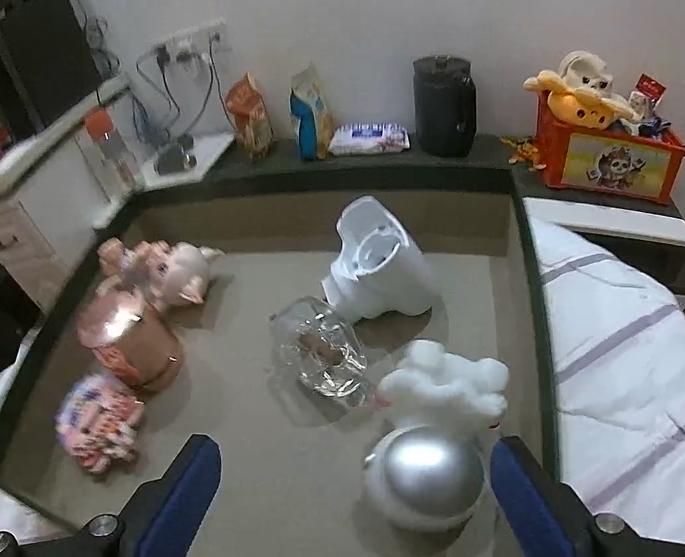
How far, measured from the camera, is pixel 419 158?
93.1cm

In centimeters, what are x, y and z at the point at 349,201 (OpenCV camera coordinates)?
(0.5, -5.0, 26.4)

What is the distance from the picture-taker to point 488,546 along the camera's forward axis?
0.137 m

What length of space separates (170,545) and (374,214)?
18.1cm

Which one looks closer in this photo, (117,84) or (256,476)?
(256,476)

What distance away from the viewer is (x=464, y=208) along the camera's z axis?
0.814ft

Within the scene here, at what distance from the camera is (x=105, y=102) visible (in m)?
0.966

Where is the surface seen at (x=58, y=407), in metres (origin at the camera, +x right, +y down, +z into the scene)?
(-0.185, 0.076, 0.209)

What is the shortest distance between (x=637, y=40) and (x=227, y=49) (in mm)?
1037

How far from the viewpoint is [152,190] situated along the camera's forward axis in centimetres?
28.7

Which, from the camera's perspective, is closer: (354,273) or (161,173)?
(354,273)

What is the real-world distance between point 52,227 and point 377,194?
94.3 centimetres

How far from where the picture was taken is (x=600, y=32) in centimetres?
70.6

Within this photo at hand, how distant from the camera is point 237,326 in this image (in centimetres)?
24.5

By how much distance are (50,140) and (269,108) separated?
1.955ft

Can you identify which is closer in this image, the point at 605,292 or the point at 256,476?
the point at 256,476

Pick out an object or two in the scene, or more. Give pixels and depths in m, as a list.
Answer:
- striped white bed (648, 385): 0.171 m
- silver-domed figurine (428, 478): 0.126 m

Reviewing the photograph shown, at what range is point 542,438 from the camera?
12.7 cm
